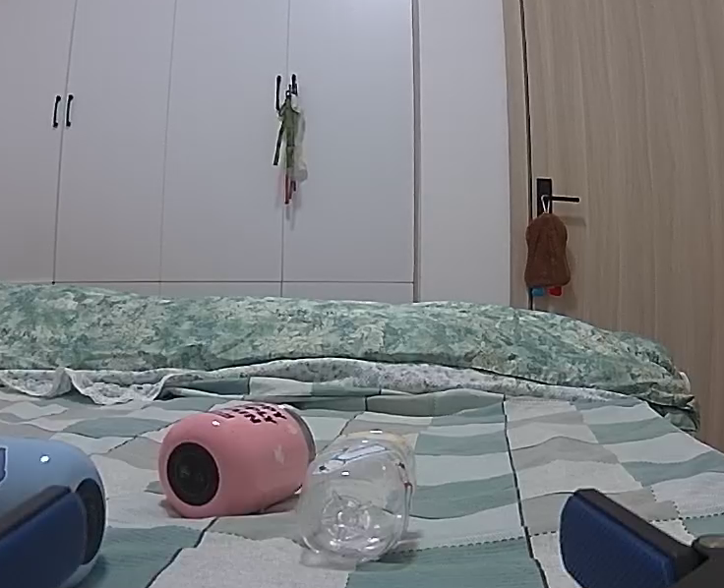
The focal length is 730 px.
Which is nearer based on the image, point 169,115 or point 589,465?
point 589,465

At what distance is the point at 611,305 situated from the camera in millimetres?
2258

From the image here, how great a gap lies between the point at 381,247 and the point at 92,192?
104.6 cm

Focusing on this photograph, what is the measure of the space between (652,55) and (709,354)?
1.015 metres

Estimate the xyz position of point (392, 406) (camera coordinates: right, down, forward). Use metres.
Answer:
(0.043, 0.161, 1.042)

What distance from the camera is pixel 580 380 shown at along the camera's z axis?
3.544 feet

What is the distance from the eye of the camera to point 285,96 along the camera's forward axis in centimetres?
240.2

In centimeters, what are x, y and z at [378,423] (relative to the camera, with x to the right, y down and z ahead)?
(2.1, 16.5, 93.0)

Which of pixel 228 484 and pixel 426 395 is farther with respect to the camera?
pixel 426 395

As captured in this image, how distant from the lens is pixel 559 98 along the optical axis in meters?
2.301

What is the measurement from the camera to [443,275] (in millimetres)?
2324

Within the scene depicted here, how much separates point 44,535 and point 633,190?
2379 millimetres

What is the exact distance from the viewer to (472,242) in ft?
7.607

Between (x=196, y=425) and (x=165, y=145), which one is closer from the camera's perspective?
(x=196, y=425)

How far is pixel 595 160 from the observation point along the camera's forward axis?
2281 millimetres

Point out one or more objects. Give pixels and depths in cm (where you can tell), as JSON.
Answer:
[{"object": "pink cup", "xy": [230, 463], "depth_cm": 48.7}, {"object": "clear bottle", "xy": [358, 498]}]

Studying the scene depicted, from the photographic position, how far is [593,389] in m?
1.048

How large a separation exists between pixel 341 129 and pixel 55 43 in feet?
3.896
